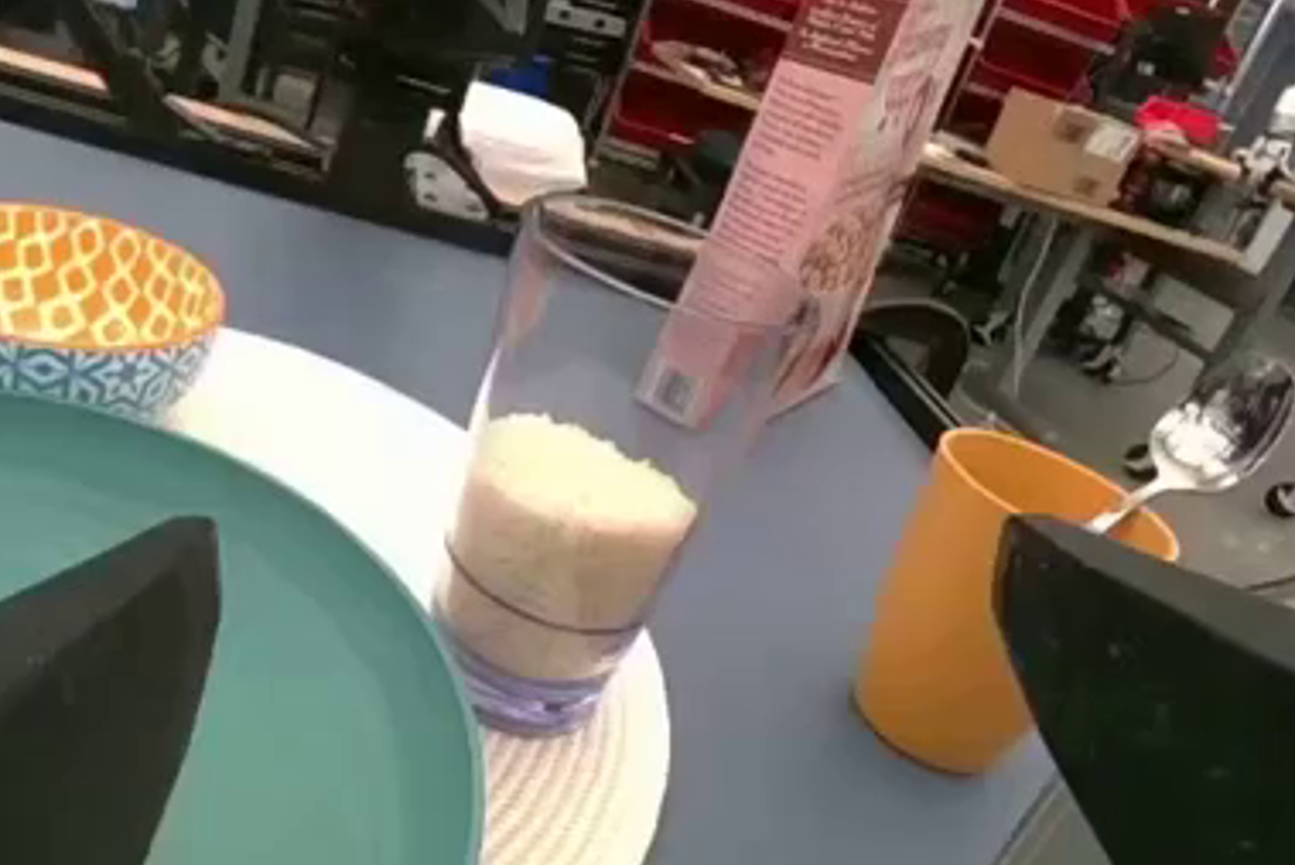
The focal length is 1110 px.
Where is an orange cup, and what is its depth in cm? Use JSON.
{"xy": [937, 682], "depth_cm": 36.2}
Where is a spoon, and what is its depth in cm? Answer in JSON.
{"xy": [1218, 435], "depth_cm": 36.4}
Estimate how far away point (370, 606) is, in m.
0.301
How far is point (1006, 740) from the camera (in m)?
0.362
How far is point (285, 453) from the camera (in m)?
0.423
